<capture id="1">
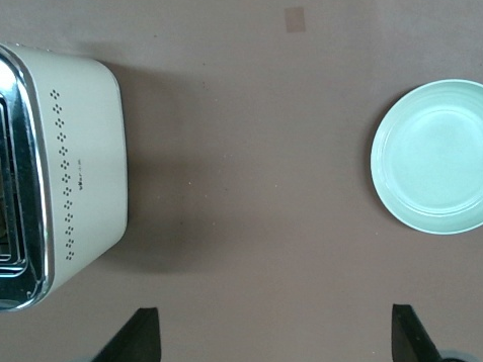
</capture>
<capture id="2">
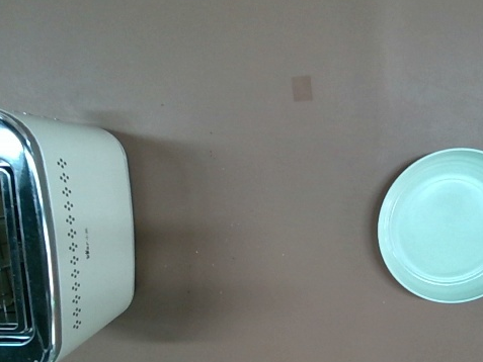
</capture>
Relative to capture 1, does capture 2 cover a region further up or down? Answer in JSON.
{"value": "up"}
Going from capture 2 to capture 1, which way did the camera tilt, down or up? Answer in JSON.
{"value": "down"}
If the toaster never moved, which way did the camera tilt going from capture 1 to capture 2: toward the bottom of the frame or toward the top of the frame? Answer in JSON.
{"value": "toward the top of the frame"}
